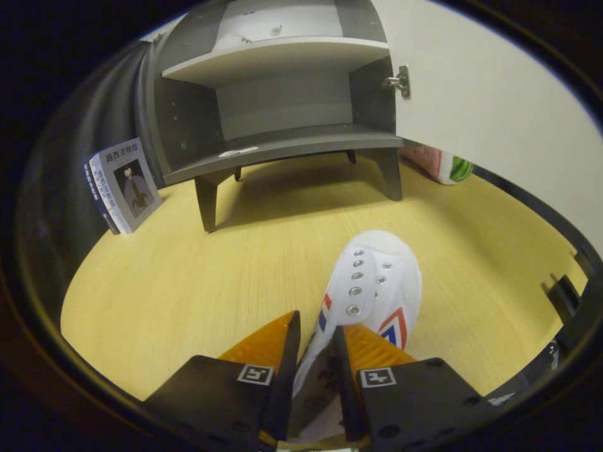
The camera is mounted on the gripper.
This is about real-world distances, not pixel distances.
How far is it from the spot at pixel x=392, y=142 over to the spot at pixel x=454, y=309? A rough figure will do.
256 mm

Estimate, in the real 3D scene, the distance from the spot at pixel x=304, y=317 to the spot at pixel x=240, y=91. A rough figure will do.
555 mm

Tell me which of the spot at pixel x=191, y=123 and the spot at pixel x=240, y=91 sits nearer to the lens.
The spot at pixel x=191, y=123

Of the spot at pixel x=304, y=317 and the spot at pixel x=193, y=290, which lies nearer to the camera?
The spot at pixel x=304, y=317

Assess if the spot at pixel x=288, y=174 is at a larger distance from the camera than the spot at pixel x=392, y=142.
Yes

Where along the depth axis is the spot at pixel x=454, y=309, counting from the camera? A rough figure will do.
151 mm

